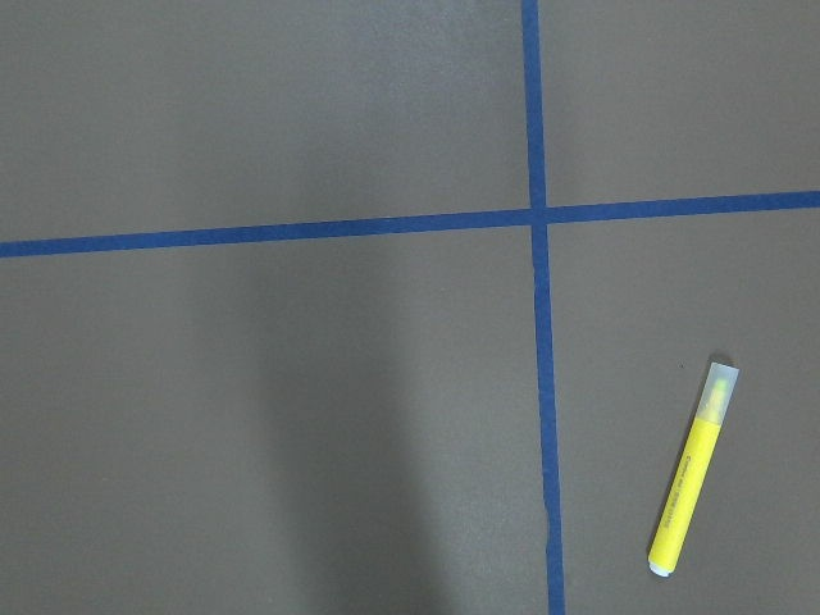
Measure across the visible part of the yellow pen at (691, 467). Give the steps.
Actual span ≈ 13.3 cm
Edges: (657, 575), (725, 365)
Span in the image = √((725 - 657)² + (575 - 365)²) = 221 px
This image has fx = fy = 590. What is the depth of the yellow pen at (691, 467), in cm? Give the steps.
Depth = focal length × actual span / span in the image = 590 × 13.3 / 221 = 35.5 cm
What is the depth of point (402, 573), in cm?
37.9
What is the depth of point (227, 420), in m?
0.385
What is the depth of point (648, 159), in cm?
36.0
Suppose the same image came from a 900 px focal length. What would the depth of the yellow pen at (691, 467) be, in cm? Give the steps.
Depth = focal length × actual span / span in the image = 900 × 13.3 / 221 = 54.2 cm
